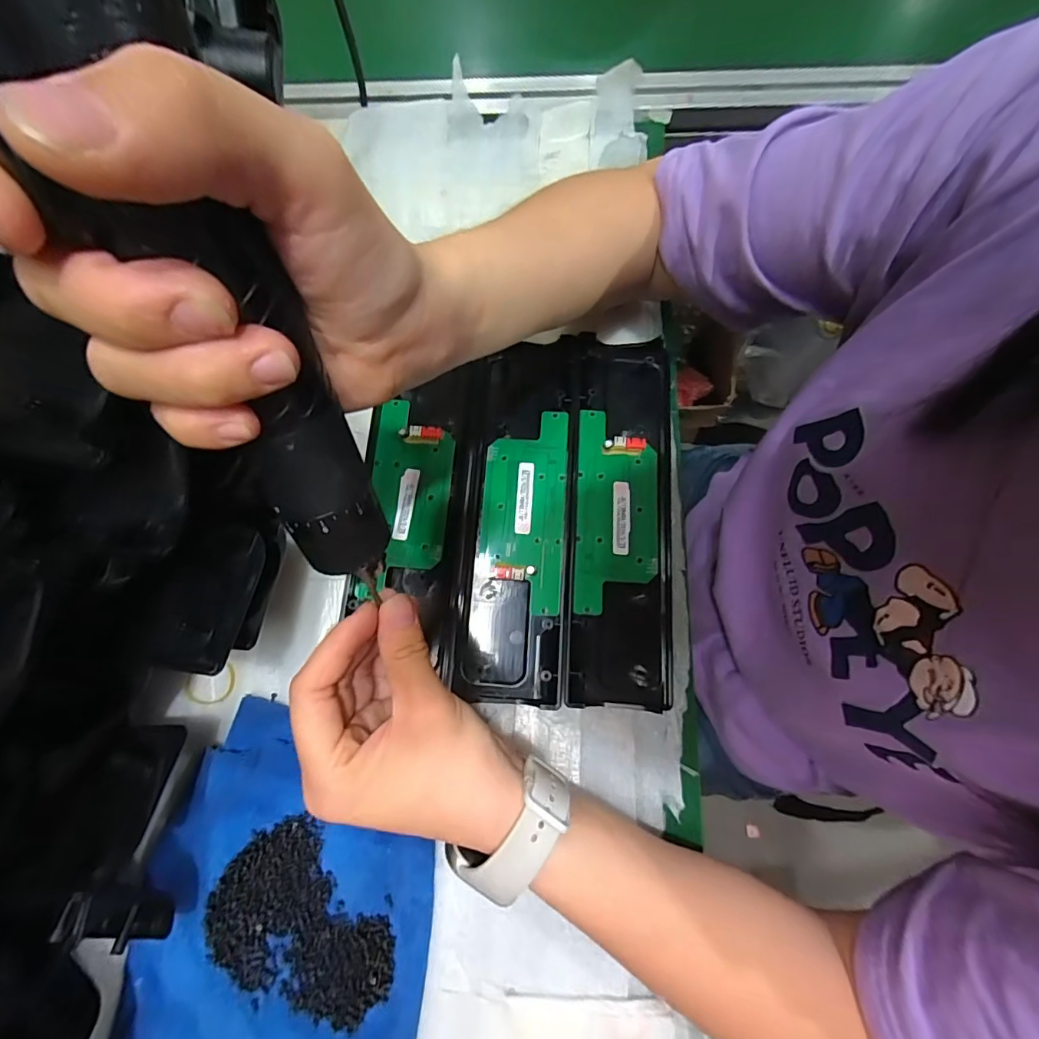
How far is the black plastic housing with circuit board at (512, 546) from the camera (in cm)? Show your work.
Opposite edges: (521, 347), (503, 701)
True span ≈ 23.9 cm
Apparent span = √((521 - 503)² + (701 - 347)²) = 354 px
Focal length ≈ 480 px
Depth = focal length · true span / apparent span = 480 · 23.9 / 354 = 32.4 cm
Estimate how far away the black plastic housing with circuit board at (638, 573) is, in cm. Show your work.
Opposite edges: (629, 347), (617, 705)
True span ≈ 23.8 cm
Apparent span = √((629 - 617)² + (705 - 347)²) = 358 px
Depth = focal length · true span / apparent span = 480 · 23.8 / 358 = 31.9 cm
